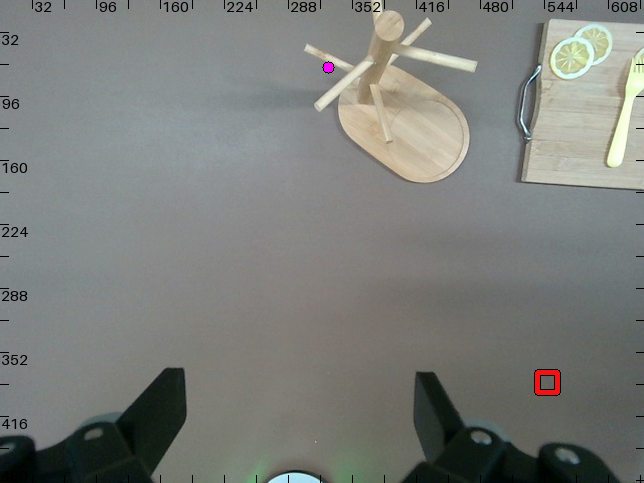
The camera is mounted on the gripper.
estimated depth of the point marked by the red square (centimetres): 68.4
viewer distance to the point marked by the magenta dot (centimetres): 60.2
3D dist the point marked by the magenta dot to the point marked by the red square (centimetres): 65.3
